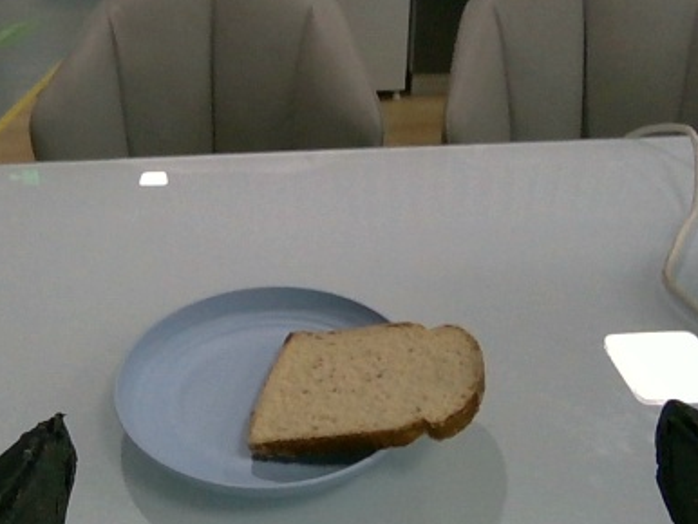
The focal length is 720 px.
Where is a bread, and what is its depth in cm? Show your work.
Position in the image: (360, 391)
Endpoints: (257, 399), (484, 380)
Size in the image = √((484 − 257)² + (399 − 380)²) = 228 px
Actual size ≈ 13.7 cm
Depth = focal length × actual size / size in the image = 720 × 13.7 / 228 = 43.3 cm
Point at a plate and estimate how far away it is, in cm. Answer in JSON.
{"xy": [192, 374], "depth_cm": 50.4}
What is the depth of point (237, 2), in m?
1.016
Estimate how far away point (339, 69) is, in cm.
96.4
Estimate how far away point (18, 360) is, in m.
0.533
